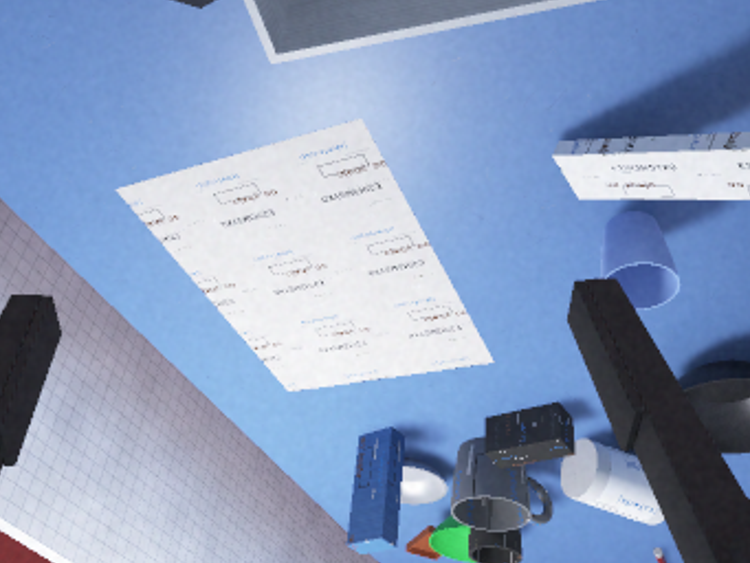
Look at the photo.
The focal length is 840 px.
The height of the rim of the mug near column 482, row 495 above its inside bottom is 6.5 cm.
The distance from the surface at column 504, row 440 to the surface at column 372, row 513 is 14.4 cm.
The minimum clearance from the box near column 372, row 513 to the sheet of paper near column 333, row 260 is 8.4 cm.
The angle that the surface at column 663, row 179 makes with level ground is 25 degrees.
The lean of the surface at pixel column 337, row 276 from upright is 90 degrees.
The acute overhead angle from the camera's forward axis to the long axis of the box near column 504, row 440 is 53 degrees.
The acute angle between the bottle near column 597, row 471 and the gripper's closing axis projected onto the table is 23 degrees.
